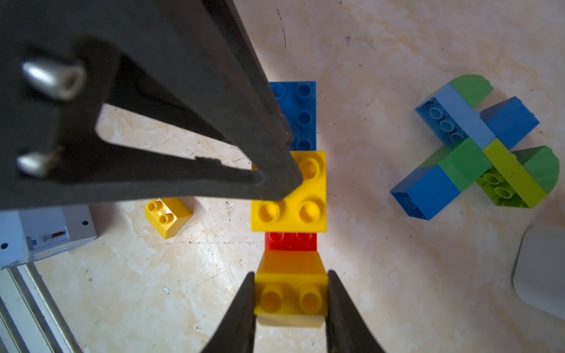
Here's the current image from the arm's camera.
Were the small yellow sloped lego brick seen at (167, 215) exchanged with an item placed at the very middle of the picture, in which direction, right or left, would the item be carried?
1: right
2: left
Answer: 2
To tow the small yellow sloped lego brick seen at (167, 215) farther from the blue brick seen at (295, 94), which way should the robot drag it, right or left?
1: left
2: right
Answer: 1
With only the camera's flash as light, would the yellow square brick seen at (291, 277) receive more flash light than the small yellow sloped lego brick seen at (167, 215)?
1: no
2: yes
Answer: 2
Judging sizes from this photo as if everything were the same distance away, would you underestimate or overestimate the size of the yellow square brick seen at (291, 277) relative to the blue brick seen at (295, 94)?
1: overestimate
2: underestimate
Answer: 1
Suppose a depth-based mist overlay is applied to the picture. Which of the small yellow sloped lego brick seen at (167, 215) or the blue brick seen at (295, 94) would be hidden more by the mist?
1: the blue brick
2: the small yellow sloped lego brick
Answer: 2
